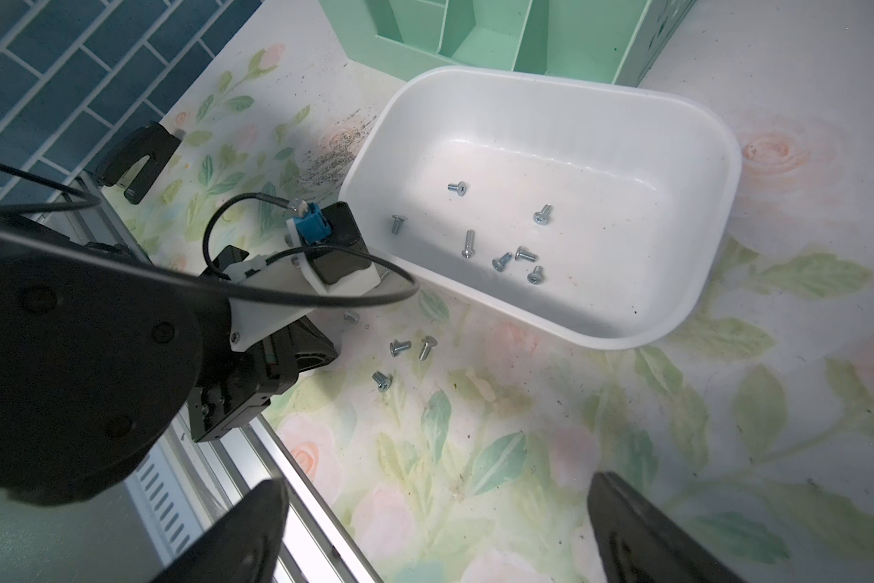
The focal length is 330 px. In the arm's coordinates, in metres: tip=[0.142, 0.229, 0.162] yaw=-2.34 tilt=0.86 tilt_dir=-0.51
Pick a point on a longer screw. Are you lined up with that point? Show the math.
Longer screw: at (429, 341)
Spot straight below the gripper: (491, 455)
Error right in the picture ≈ -0.046 m
Error up in the picture ≈ 0.081 m
Picture right, in the arm's axes = (cos(yaw), sin(yaw)) = (cos(-2.34), sin(-2.34)) = (-0.696, -0.718)
Picture up, in the arm's axes = (-sin(yaw), cos(yaw)) = (0.718, -0.696)
Move = error right · picture right + error up · picture up = -0.046 · (-0.696, -0.718) + 0.081 · (0.718, -0.696) = (0.090, -0.023) m
Target = tip + move = (0.142, 0.229) + (0.090, -0.023) = (0.232, 0.206) m
Length of the move = √(0.090² + (-0.023)²) = 0.093 m
Lined up (within 0.02 m)? 0.093 ≥ 0.02, so no
